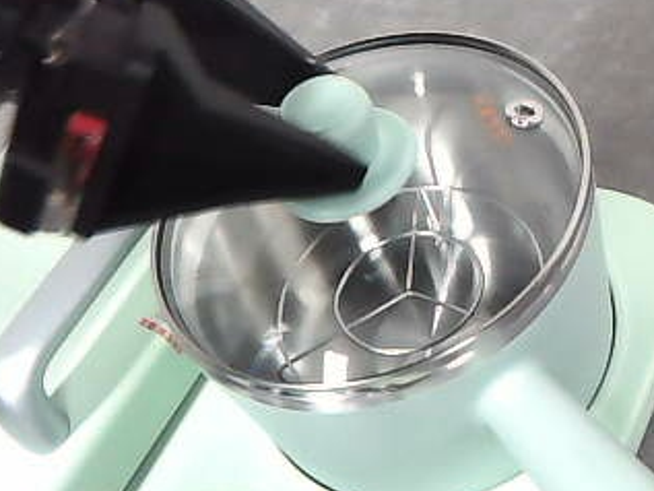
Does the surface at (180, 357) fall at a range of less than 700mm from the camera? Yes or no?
yes
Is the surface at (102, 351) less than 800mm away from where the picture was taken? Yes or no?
yes
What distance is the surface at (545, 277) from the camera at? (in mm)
273mm
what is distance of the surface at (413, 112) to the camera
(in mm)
344mm
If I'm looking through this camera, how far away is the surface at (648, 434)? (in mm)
378mm
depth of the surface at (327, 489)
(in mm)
355mm
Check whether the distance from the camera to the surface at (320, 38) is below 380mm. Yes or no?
no
